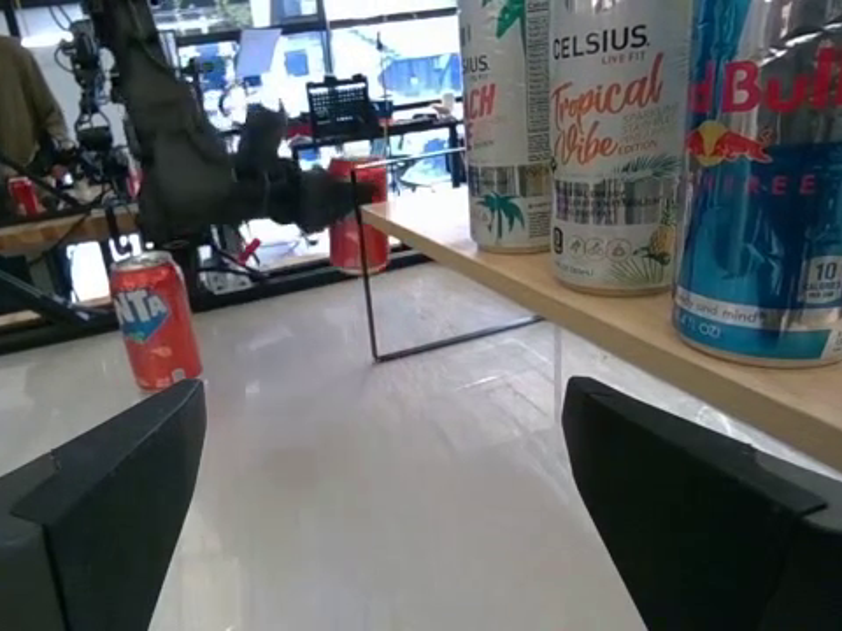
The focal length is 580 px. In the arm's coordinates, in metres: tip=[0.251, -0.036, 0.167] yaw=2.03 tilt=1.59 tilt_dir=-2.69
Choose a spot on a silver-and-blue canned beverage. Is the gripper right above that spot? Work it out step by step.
Silver-and-blue canned beverage: at (797, 60)
Spot straight below the gripper: below the picture
Gap right in the picture ≈ 0.109 m
Gap up in the picture ≈ 0.056 m
Picture right, in the arm's axes = (cos(yaw), sin(yaw)) = (cos(2.03), sin(2.03)) = (-0.443, 0.896)
Picture up, in the arm's axes = (-sin(yaw), cos(yaw)) = (-0.896, -0.443)
Move = gap right × picture right + gap up × picture up = 0.109 × (-0.443, 0.896) + 0.056 × (-0.896, -0.443) = (-0.098, 0.073) m
Target = tip + move = (0.251, -0.036) + (-0.098, 0.073) = (0.153, 0.037) m
Length of the move = √((-0.098)² + 0.073²) = 0.122 m
Lined up (within 0.02 m)? 0.122 ≥ 0.02, so no
